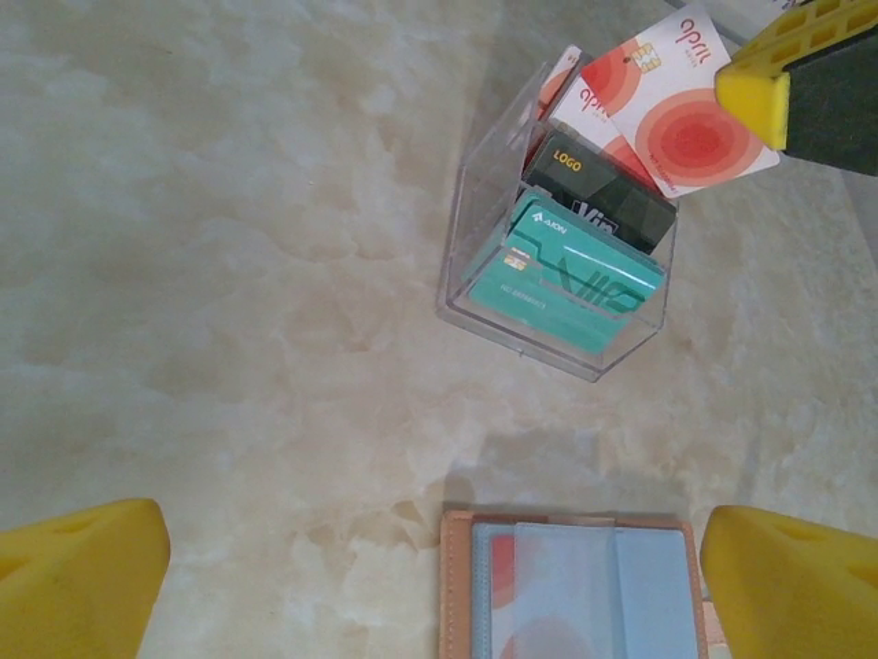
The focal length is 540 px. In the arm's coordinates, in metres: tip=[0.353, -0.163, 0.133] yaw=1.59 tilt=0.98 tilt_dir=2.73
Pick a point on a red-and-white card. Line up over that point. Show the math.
Red-and-white card: at (679, 117)
Where the gripper would land: (250, 545)
Offset right in the picture ~ 0.140 m
Offset up in the picture ~ 0.181 m
Picture right, in the arm's axes = (cos(yaw), sin(yaw)) = (cos(1.59), sin(1.59)) = (-0.019, 1.000)
Picture up, in the arm's axes = (-sin(yaw), cos(yaw)) = (-1.000, -0.019)
Move = offset right * picture right + offset up * picture up = 0.140 * (-0.019, 1.000) + 0.181 * (-1.000, -0.019) = (-0.184, 0.137) m
New position = tip + move = (0.353, -0.163) + (-0.184, 0.137) = (0.169, -0.026) m
Length of the move = sqrt((-0.184)**2 + 0.137**2) = 0.229 m
Lined up before moving (within 0.02 m)? 0.229 >= 0.02, so no
